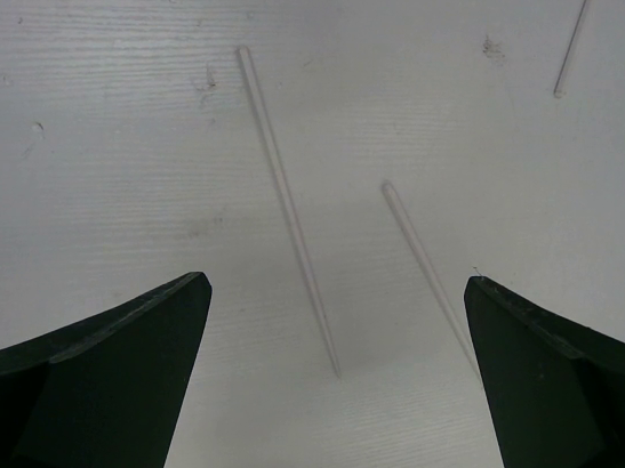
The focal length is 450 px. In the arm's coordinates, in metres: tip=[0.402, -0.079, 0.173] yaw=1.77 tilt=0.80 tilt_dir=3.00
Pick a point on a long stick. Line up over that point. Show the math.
Long stick: at (288, 209)
Where the gripper would land: (269, 227)
Offset right in the image ≈ 0.013 m
Offset up in the image ≈ 0.012 m
Image right, in the arm's axes = (cos(yaw), sin(yaw)) = (cos(1.77), sin(1.77)) = (-0.198, 0.980)
Image up, in the arm's axes = (-sin(yaw), cos(yaw)) = (-0.980, -0.198)
Move = offset right * image right + offset up * image up = 0.013 * (-0.198, 0.980) + 0.012 * (-0.980, -0.198) = (-0.014, 0.010) m
Goal = tip + move = (0.402, -0.079) + (-0.014, 0.010) = (0.388, -0.069) m
Distance to move = sqrt((-0.014)^2 + 0.010^2) = 0.017 m
Lined up already (within 0.02 m)? 0.017 < 0.02, so yes
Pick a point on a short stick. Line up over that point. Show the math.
Short stick: at (425, 266)
Where the gripper would land: (269, 227)
Offset right in the image ≈ 0.112 m
Offset up in the image ≈ -0.033 m
Image right, in the arm's axes = (cos(yaw), sin(yaw)) = (cos(1.77), sin(1.77)) = (-0.198, 0.980)
Image up, in the arm's axes = (-sin(yaw), cos(yaw)) = (-0.980, -0.198)
Move = offset right * image right + offset up * image up = 0.112 * (-0.198, 0.980) + (-0.033) * (-0.980, -0.198) = (0.010, 0.116) m
Goal = tip + move = (0.402, -0.079) + (0.010, 0.116) = (0.412, 0.037) m
Distance to move = sqrt(0.010^2 + 0.116^2) = 0.116 m
Lined up already (within 0.02 m)? 0.116 >= 0.02, so no
